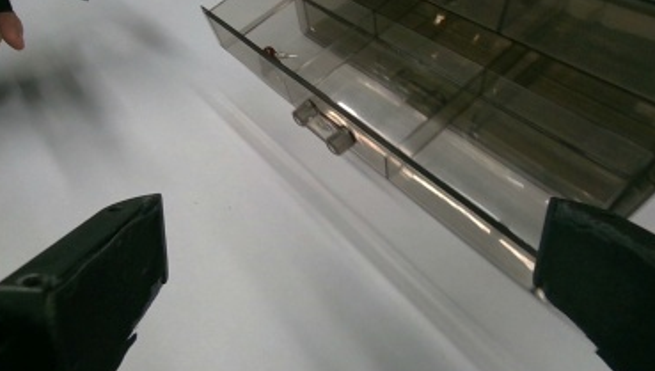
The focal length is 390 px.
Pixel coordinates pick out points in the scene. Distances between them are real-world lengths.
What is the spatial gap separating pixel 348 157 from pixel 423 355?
11.2cm

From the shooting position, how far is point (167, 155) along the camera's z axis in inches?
9.89

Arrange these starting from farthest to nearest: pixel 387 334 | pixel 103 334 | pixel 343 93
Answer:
pixel 343 93, pixel 387 334, pixel 103 334

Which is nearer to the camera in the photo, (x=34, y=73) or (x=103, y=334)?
(x=103, y=334)

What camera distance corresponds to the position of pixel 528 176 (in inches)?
8.04

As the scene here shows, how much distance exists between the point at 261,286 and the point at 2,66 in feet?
1.125

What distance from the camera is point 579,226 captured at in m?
0.077

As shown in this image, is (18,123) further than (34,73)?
No

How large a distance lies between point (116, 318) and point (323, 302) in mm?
129

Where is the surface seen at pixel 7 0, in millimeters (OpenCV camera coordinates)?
(-221, -128, 252)

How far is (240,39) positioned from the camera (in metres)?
0.206

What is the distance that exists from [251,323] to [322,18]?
0.203 meters

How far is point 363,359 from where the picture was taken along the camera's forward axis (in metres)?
0.171

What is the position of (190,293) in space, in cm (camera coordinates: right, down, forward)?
(-7.1, 5.6, 19.8)

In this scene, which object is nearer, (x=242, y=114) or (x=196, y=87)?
(x=242, y=114)

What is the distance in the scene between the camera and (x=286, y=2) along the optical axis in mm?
257

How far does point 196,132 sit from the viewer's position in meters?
0.259

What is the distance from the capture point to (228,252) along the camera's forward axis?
207mm

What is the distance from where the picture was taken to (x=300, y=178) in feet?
0.745

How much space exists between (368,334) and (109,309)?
133 millimetres

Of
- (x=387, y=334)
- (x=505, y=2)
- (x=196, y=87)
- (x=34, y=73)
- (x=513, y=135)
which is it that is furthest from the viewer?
(x=34, y=73)

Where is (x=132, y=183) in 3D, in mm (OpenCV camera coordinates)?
(-126, -1, 243)

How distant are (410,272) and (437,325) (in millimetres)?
26
